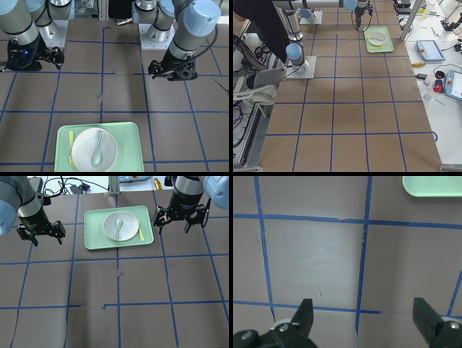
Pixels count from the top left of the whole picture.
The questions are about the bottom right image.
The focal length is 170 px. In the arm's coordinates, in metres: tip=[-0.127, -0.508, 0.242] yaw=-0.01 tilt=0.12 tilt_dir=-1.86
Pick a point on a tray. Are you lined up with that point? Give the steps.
Tray: at (433, 185)
Spot straight below the gripper: (360, 245)
Error right in the image ≈ 0.149 m
Error up in the image ≈ 0.124 m
Image right, in the arm's axes = (cos(yaw), sin(yaw)) = (cos(-0.01), sin(-0.01)) = (1.000, -0.010)
Image up, in the arm's axes = (-sin(yaw), cos(yaw)) = (0.010, 1.000)
Move = error right × image right + error up × image up = 0.149 × (1.000, -0.010) + 0.124 × (0.010, 1.000) = (0.150, 0.123) m
Target = tip + move = (-0.127, -0.508) + (0.150, 0.123) = (0.023, -0.385) m
Length of the move = √(0.150² + 0.123²) = 0.194 m
Lined up (within 0.02 m)? 0.194 ≥ 0.02, so no
